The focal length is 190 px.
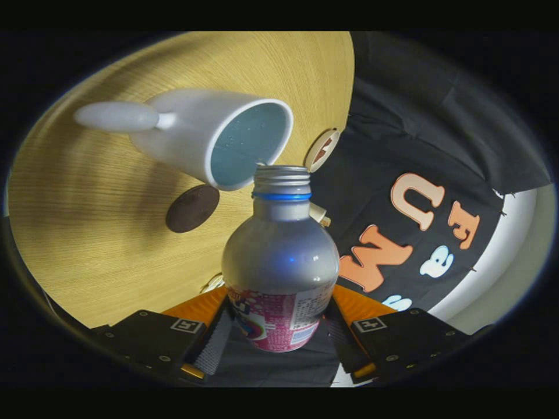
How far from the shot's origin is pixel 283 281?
8.3 centimetres

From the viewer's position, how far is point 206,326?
73 mm

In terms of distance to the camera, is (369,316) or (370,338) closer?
(370,338)

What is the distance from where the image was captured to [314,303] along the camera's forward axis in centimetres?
9.3

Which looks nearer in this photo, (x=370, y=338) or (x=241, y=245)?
(x=370, y=338)

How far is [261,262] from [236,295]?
0.033 metres

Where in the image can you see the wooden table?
[88, 244]

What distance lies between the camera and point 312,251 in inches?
3.53

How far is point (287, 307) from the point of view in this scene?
0.087 metres

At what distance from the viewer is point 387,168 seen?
2.380 ft

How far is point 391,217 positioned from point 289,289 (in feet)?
2.657

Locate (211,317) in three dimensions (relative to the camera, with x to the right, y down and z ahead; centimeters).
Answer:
(-3.8, 7.1, 8.4)

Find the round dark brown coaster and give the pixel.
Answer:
[192,208]

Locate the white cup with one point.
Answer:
(205, 137)

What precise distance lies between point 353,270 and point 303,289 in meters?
0.794

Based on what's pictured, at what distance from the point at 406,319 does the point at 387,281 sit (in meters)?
0.868

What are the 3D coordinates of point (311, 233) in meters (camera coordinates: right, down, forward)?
(0.016, 0.014, 0.095)

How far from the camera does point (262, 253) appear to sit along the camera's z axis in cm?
8.7

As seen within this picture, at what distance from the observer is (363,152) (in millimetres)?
742
